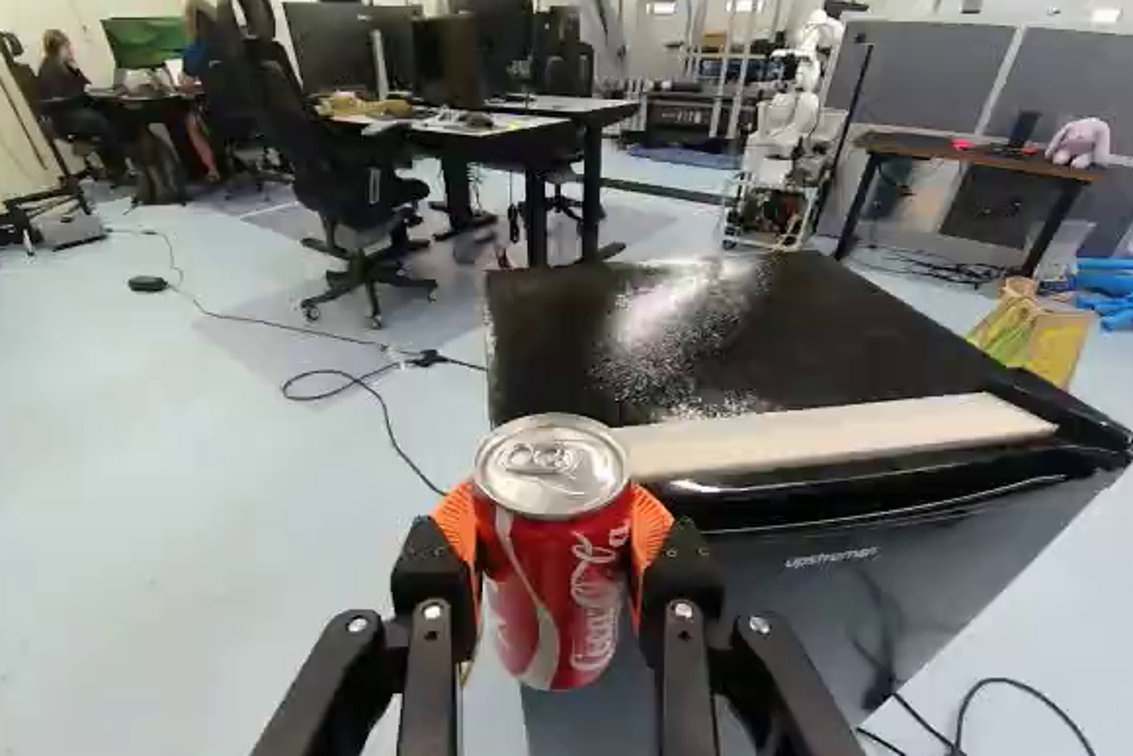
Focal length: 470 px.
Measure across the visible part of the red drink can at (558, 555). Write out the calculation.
True span ≈ 11.5 cm
Edges: (545, 414), (571, 688)
Span in pixels = √((571 - 545)² + (688 - 414)²) = 275 px
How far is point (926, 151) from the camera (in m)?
2.267
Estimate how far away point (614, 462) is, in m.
0.162
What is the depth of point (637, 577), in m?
0.147
